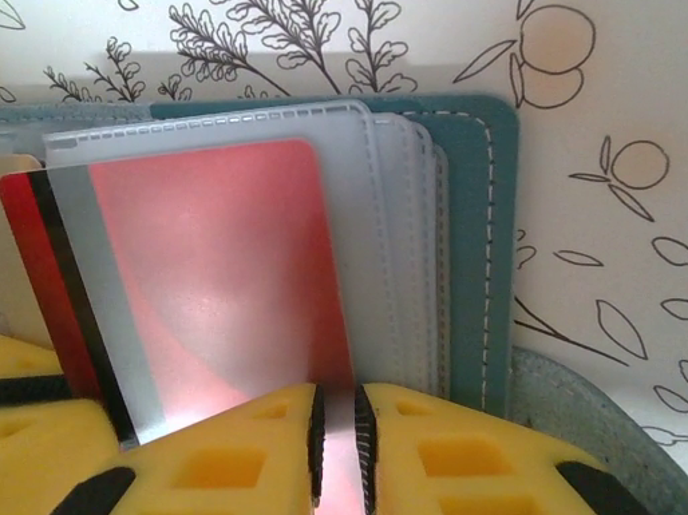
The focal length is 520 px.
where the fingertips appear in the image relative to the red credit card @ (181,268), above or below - Below.
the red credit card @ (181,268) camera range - 8.7cm.
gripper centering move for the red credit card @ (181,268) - Left by 2.7cm; up by 2.6cm.
